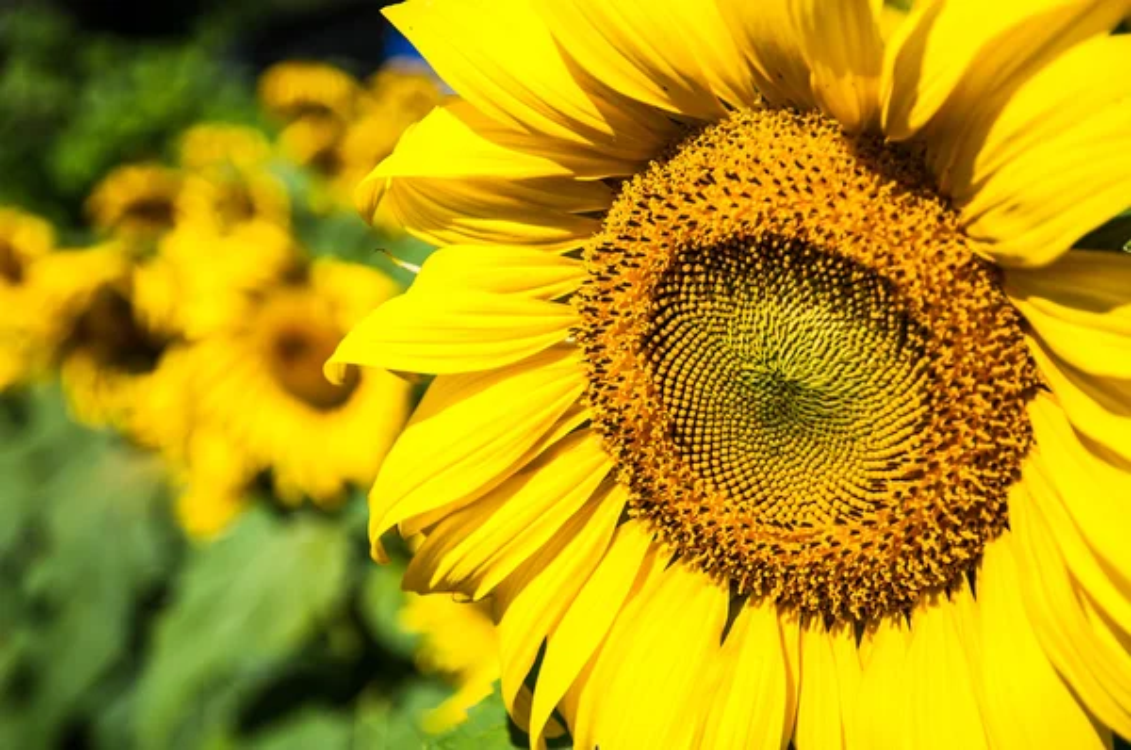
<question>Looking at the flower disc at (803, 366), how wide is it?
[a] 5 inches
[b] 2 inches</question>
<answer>[a]</answer>
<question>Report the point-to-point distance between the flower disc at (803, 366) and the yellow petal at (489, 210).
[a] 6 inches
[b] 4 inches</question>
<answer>[b]</answer>
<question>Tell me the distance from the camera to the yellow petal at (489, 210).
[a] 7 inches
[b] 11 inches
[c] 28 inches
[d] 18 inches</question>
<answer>[d]</answer>
